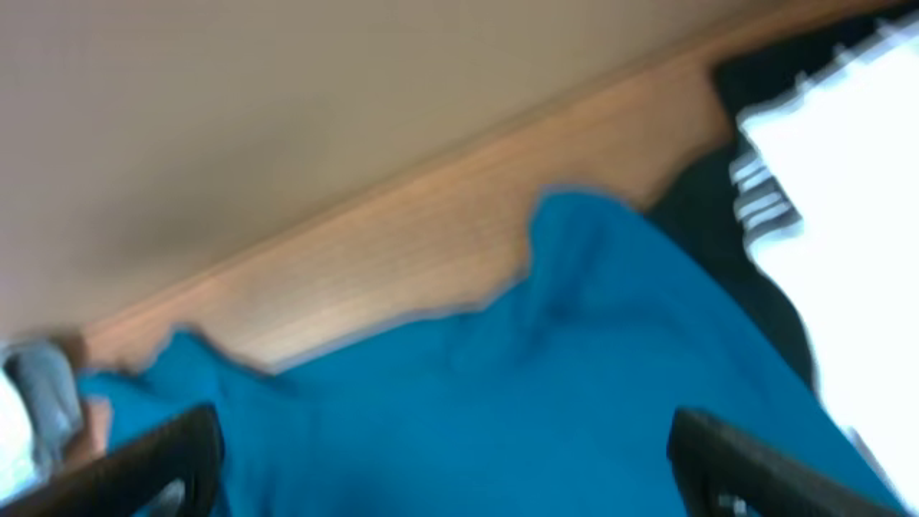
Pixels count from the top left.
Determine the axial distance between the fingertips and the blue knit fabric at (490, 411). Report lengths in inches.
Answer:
Still 9.2 in.
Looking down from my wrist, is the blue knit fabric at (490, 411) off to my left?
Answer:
No.
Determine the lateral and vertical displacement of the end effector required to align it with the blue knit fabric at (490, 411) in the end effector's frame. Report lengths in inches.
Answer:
Shift 1.1 in to the right and 8.3 in down.
